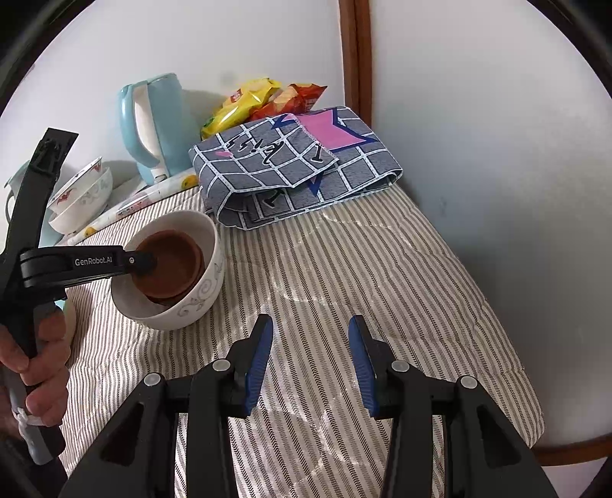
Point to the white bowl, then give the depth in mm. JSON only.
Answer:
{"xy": [195, 303], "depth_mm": 164}

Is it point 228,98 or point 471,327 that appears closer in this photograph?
point 471,327

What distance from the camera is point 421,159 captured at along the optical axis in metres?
0.390

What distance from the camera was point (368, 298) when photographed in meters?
0.210

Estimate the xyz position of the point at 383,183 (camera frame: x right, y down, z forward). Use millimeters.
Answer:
(97, -103, 294)

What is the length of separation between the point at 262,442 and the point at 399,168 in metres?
0.329

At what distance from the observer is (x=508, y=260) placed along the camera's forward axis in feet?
0.835

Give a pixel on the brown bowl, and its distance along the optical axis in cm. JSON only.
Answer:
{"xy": [172, 264], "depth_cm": 19.3}

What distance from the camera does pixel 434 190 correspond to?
38.7 centimetres

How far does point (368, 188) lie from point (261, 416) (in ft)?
0.934

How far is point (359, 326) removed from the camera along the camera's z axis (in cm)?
10.0

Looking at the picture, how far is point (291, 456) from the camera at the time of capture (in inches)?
5.13

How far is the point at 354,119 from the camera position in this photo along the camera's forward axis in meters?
0.319

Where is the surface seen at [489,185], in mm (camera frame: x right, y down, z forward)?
(257, -109, 254)

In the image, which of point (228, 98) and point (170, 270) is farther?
point (228, 98)

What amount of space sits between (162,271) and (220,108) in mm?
373

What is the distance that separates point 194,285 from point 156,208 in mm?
238

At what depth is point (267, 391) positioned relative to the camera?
0.164 m

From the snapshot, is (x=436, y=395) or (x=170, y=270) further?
(x=170, y=270)
